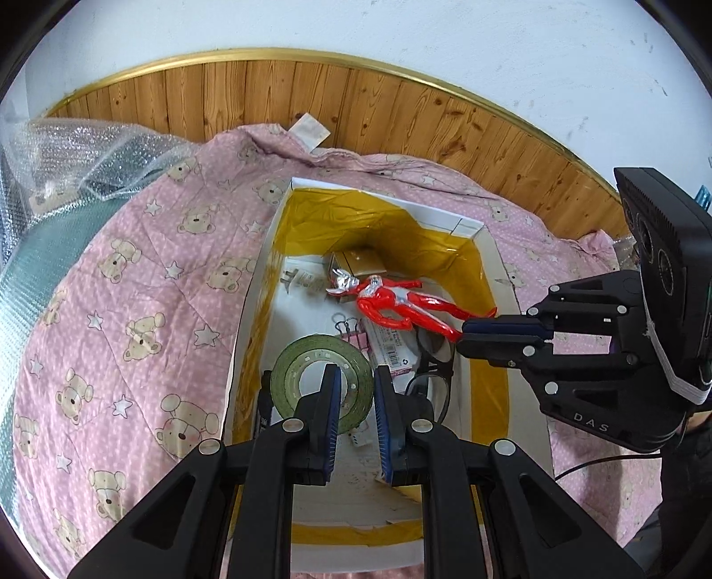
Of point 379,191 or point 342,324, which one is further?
point 379,191

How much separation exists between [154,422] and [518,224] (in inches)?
27.35

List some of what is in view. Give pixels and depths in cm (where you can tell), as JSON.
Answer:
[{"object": "pink bear-print quilt", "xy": [133, 288], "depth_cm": 25.4}, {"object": "green tape roll", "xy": [320, 382]}, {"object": "box", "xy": [250, 321], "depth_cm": 17.2}, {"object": "binder clip", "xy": [345, 324], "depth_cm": 30.6}]

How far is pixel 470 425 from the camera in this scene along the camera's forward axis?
0.259 meters

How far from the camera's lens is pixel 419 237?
30.7 centimetres

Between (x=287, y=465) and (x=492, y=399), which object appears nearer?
(x=287, y=465)

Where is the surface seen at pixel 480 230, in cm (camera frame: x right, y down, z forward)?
(14.5, -8.4, 28.8)

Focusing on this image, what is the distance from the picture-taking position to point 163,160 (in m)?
0.356

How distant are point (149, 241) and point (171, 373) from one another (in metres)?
0.183

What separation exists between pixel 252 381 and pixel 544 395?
0.196m

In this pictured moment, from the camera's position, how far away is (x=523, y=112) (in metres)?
0.361

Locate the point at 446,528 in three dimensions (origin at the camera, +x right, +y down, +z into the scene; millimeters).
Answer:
(19, 49, 41)

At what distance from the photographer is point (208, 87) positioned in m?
0.340

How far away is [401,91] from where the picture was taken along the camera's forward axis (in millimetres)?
371

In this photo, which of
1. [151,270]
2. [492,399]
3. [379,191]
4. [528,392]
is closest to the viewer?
[528,392]

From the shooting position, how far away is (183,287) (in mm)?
282

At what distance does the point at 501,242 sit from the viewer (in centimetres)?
47.1

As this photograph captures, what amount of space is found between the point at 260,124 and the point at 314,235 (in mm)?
304
